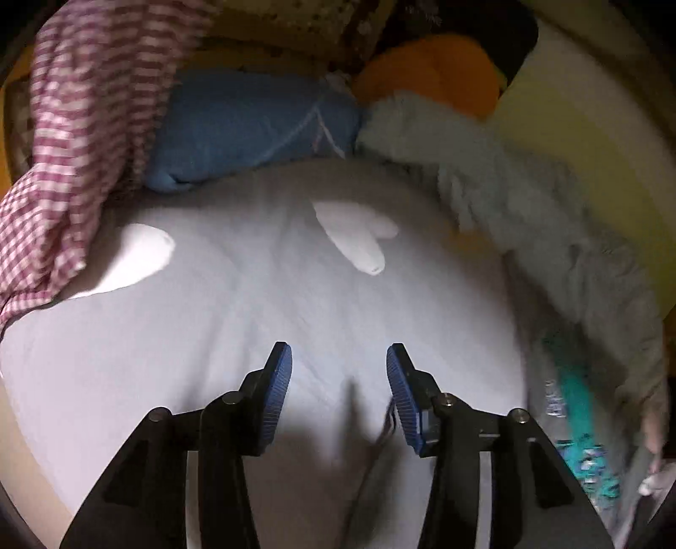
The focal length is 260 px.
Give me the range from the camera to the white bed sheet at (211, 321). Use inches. ~6.0 inches
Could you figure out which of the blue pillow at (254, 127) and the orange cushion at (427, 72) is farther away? the orange cushion
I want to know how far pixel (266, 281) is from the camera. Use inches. ~7.6 inches
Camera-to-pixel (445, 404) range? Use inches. ~2.8 inches
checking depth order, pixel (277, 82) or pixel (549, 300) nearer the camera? pixel (277, 82)
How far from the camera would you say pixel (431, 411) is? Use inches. ~2.7 inches
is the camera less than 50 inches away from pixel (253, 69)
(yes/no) yes
